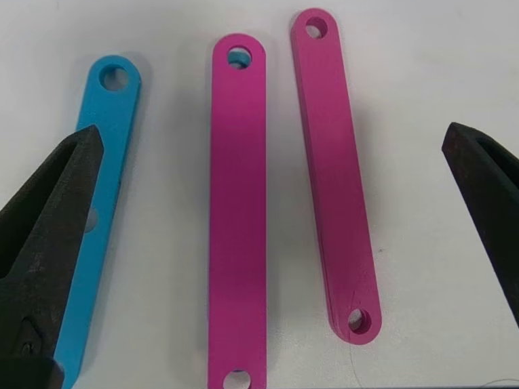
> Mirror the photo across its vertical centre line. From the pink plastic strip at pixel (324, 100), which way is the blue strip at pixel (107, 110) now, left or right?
right
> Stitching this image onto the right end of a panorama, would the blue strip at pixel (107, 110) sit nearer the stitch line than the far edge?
yes
